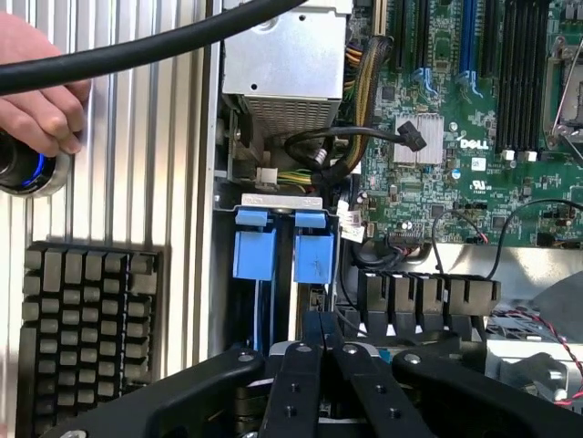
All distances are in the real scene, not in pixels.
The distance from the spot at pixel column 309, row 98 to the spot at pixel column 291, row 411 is 151mm.
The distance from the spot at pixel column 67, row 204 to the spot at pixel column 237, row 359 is 338mm.
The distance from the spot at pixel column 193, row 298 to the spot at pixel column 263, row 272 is 180mm.
